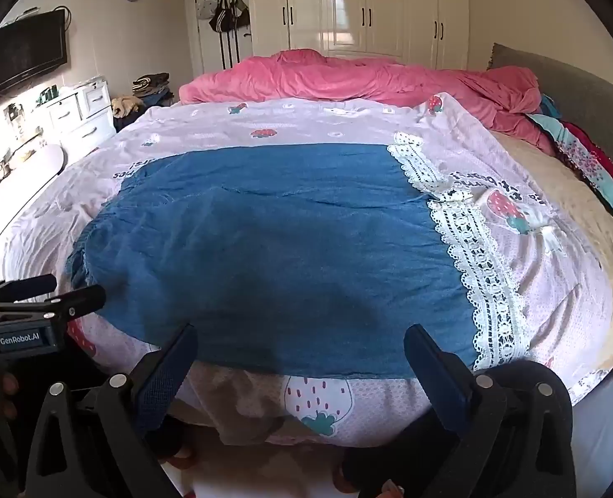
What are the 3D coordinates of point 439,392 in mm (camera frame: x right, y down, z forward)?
(48, 50, 71)

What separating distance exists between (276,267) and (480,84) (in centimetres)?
123.1

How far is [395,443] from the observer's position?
0.553ft

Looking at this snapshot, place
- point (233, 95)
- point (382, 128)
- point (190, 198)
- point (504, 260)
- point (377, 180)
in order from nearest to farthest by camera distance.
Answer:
point (504, 260)
point (190, 198)
point (377, 180)
point (382, 128)
point (233, 95)

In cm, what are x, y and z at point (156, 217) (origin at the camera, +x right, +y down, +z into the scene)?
(-17.4, -3.8, 25.9)

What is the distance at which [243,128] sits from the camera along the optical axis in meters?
0.52

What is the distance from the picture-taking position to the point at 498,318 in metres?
0.17

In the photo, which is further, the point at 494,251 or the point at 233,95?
the point at 233,95

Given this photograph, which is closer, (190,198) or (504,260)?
(504,260)

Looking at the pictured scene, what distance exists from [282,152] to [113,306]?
0.33 metres

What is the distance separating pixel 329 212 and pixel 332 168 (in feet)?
0.41

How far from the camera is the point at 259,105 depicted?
2.137ft

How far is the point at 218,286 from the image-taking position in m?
0.20

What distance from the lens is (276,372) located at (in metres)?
0.17

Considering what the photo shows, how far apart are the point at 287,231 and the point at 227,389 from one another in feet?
0.49

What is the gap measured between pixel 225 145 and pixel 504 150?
59.9cm

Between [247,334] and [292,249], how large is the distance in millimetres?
84

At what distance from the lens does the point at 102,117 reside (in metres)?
1.07

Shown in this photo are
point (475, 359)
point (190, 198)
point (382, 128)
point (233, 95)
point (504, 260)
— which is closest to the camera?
point (475, 359)

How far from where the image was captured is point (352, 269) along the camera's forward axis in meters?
0.21

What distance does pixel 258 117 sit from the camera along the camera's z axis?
583mm

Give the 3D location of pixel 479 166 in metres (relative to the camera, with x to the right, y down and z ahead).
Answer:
(0.326, -0.157, 0.380)

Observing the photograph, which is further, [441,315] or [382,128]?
[382,128]
